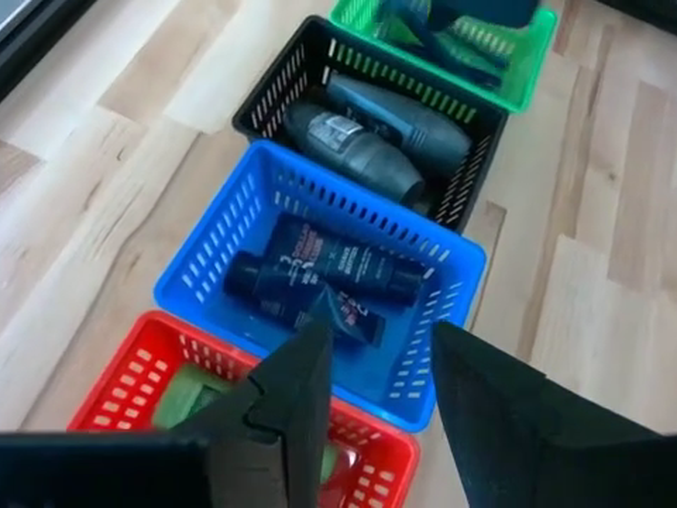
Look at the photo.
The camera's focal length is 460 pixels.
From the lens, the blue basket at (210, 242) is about 25.7 cm away.
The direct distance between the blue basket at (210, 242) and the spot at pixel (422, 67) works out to 18.6 cm.
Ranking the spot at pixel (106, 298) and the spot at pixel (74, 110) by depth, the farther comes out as the spot at pixel (74, 110).
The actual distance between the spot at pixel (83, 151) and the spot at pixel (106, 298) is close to 10.7 cm.
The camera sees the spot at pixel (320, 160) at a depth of 30.8 cm.
